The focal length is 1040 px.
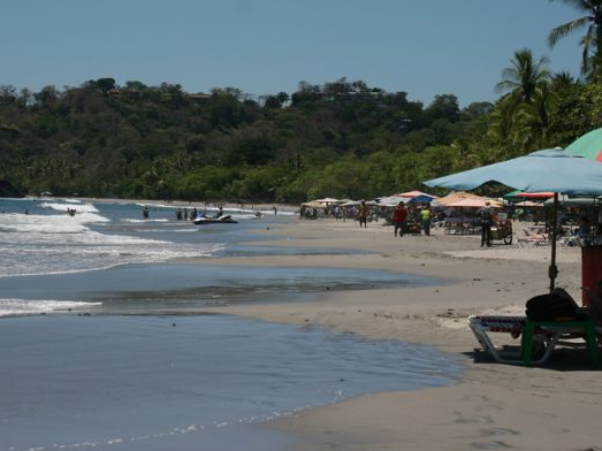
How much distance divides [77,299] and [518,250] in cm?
1798

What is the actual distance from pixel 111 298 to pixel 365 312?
516 cm

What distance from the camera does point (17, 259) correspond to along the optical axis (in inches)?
1174

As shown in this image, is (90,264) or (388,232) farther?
(388,232)

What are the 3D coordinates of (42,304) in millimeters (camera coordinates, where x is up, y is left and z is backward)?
(-1262, 4145, -16607)

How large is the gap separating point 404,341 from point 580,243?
19.6 metres

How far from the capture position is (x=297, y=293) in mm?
18724

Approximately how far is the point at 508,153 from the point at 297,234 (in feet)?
54.4

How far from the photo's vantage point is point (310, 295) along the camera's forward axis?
18397mm

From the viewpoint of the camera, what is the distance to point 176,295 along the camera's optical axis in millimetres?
18477

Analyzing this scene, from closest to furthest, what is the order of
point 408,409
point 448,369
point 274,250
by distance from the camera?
1. point 408,409
2. point 448,369
3. point 274,250

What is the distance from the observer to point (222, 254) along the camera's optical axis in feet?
109

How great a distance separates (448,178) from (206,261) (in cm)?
1858

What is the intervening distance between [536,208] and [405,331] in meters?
56.7

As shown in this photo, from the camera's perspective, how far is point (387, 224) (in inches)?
2528

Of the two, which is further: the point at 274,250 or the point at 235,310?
the point at 274,250

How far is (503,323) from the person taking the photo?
10.1 metres

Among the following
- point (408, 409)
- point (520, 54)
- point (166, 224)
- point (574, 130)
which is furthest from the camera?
point (166, 224)

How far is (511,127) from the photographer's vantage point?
64175mm

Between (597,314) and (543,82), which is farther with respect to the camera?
(543,82)

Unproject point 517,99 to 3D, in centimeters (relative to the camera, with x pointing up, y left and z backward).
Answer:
(765, -1314, -6314)

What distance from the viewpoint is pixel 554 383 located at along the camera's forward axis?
888 cm

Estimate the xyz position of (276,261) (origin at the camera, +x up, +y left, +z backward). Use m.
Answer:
(-1.01, 0.67, -28.94)
